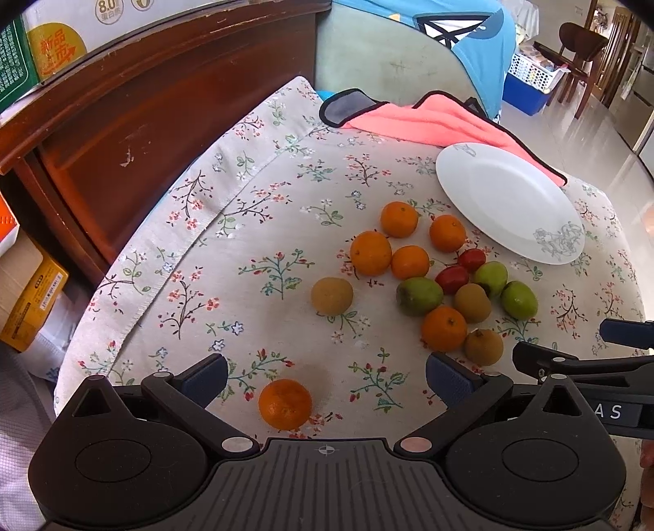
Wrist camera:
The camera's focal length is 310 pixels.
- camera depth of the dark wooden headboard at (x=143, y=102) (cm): 18.6
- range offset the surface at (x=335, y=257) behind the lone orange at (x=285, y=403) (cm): 8.6
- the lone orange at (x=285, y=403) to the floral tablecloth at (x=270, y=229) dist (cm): 15.4
